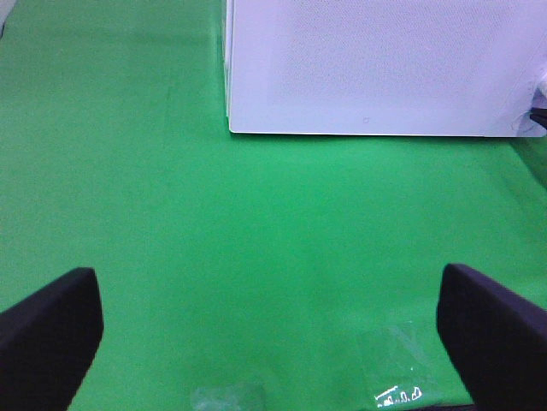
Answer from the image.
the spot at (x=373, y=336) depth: 0.38 meters
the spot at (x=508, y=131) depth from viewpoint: 0.55 meters
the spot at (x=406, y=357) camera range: 0.37 meters
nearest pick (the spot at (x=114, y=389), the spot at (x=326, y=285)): The spot at (x=114, y=389)
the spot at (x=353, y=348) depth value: 0.37 meters
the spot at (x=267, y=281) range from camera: 0.41 meters
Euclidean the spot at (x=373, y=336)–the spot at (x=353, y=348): 0.02 meters
